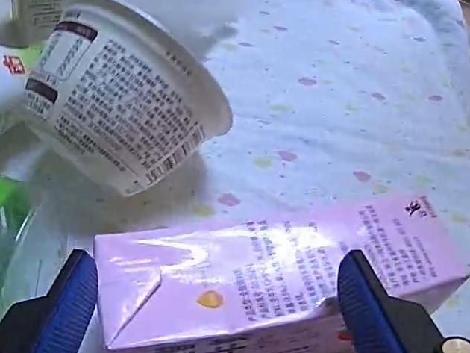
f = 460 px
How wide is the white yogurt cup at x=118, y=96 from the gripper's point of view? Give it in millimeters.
73mm.
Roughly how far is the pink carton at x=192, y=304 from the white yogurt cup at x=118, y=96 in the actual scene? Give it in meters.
0.076m.
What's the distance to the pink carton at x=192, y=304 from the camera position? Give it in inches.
4.9in.
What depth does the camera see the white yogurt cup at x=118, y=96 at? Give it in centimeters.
15.8cm.
